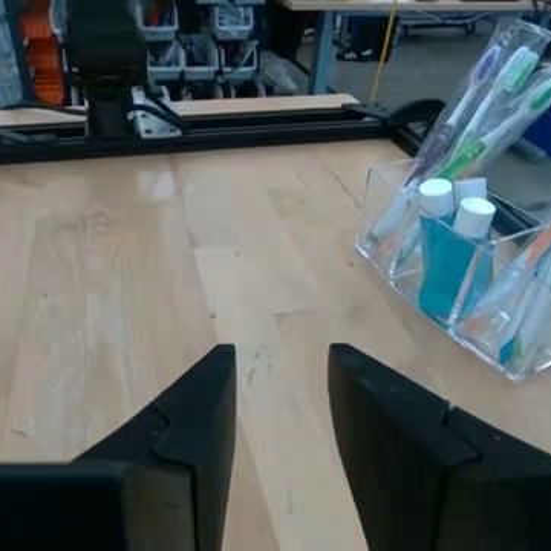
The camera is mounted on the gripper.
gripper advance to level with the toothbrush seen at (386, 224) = 30.4 cm
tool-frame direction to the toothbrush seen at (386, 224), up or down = Down
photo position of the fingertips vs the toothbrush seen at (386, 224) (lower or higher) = Lower
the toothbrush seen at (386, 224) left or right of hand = Right
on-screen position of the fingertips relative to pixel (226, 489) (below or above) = Above
